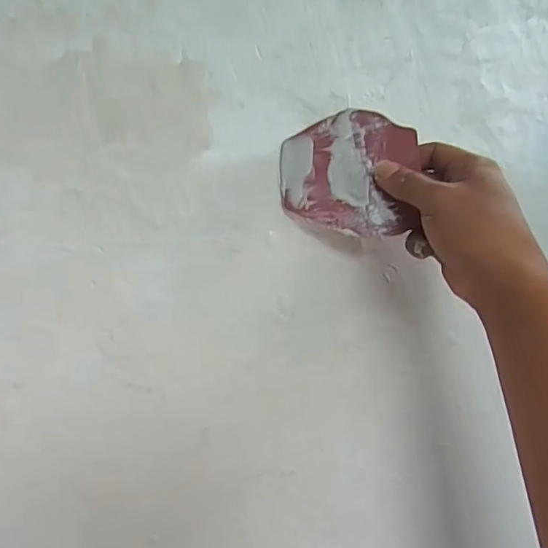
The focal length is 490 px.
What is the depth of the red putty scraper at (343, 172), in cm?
36.0
